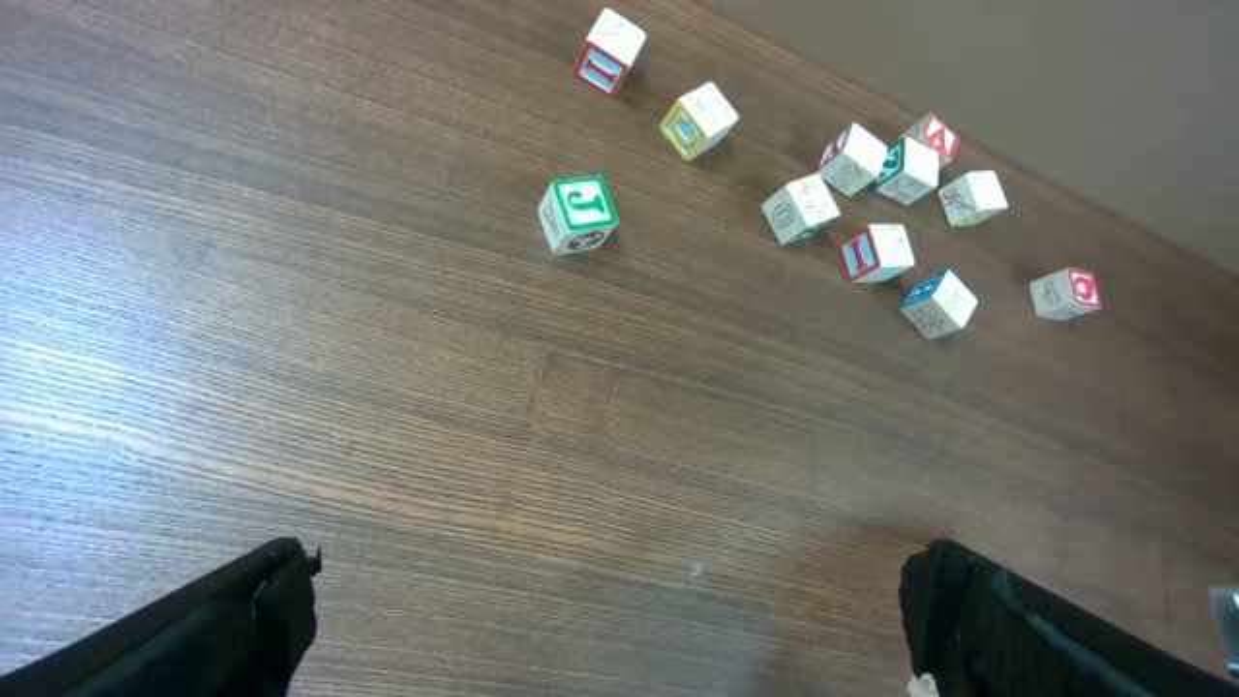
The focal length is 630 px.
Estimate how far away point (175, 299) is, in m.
0.27
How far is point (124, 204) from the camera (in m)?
0.28
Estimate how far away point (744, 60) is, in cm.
44.1
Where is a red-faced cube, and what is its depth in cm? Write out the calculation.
Pixel: (616, 37)
Edge pixels: (587, 40), (631, 64)
Size in the image = sqrt((631 - 587)**2 + (64 - 40)**2) = 50 px
Physical size ~ 2.9 cm
Depth = focal length * physical size / size in the image = 630 * 2.9 / 50 = 36.5 cm
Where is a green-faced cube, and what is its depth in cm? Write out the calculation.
Pixel: (577, 213)
Edge pixels: (567, 179), (588, 249)
Size in the image = sqrt((588 - 567)**2 + (249 - 179)**2) = 73 px
Physical size ~ 3.9 cm
Depth = focal length * physical size / size in the image = 630 * 3.9 / 73 = 33.7 cm
